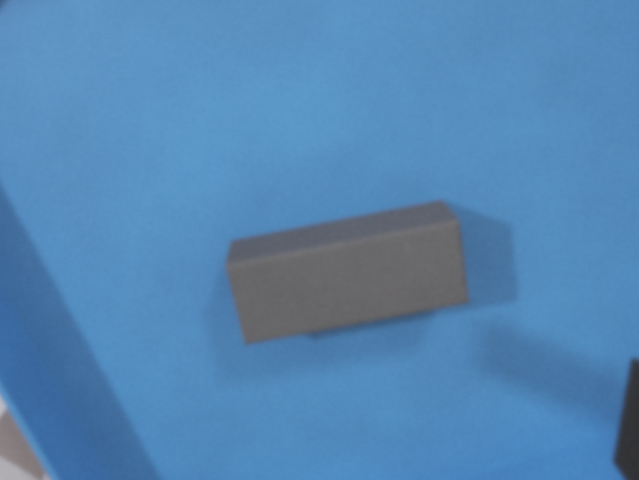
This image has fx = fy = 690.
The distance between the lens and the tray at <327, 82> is 220 millimetres.
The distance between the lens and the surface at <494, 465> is 267 millimetres.
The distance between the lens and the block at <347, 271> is 211 millimetres.
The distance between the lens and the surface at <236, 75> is 218 millimetres.
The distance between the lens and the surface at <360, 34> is 216 millimetres.
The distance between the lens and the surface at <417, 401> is 257 millimetres.
